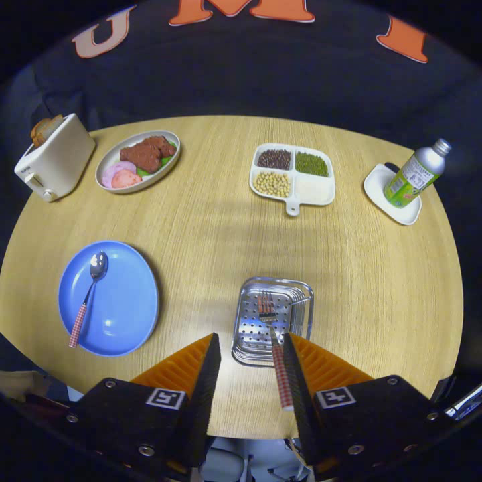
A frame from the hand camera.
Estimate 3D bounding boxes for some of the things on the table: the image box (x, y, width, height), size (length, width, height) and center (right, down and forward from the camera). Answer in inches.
1. blue plate: [58, 240, 101, 117], [8.3, 8.1, 0.7], [-8.7, 3.9, 11.3] in
2. white divided tray: [249, 143, 86, 73], [6.4, 5.9, 0.8], [3.6, -4.8, 14.7] in

